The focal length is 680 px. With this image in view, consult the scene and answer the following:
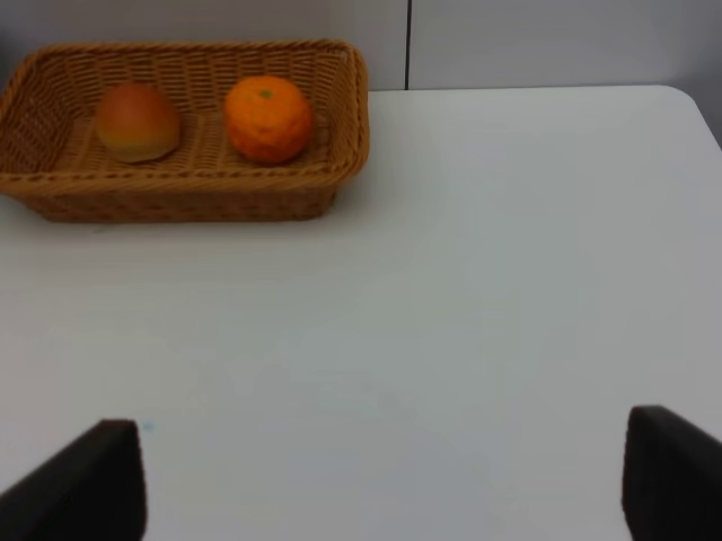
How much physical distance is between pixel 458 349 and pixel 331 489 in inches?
4.99

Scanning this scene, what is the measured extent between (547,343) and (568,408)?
50 mm

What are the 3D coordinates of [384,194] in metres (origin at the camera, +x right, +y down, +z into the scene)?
(0.020, -0.067, 0.564)

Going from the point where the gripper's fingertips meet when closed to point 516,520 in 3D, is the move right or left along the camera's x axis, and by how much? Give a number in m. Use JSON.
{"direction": "right", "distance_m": 0.081}

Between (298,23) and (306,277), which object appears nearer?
(306,277)

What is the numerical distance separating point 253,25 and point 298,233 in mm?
208

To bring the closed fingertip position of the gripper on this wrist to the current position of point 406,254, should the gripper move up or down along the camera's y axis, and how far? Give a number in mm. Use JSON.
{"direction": "up", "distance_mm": 47}

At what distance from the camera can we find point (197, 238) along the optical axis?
0.535 metres

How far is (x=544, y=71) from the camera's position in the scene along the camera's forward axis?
64.8 centimetres

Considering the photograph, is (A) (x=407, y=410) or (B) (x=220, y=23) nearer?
(A) (x=407, y=410)

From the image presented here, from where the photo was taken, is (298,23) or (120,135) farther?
(298,23)

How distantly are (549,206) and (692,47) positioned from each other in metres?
0.231

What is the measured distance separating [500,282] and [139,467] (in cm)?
40.0

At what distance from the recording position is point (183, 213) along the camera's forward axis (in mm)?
525

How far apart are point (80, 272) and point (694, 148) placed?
51.4cm

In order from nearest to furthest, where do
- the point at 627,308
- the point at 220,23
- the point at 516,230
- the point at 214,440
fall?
the point at 214,440 < the point at 627,308 < the point at 516,230 < the point at 220,23

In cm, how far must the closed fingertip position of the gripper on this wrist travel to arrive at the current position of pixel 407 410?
30.9

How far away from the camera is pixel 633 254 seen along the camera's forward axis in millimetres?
507

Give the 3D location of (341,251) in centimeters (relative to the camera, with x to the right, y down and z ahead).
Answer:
(-1.4, -1.8, 52.0)

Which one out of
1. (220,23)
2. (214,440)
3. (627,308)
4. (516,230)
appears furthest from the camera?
(220,23)

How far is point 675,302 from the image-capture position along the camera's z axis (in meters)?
0.474

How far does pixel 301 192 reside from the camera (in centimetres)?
49.4

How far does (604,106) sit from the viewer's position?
637 mm

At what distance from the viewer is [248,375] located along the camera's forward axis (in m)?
0.445

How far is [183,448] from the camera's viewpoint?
411 mm

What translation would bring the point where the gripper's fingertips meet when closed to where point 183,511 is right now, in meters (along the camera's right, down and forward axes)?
(-0.104, 0.102, 0.265)

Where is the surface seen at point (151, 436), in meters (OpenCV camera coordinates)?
(-0.127, 0.098, 0.418)
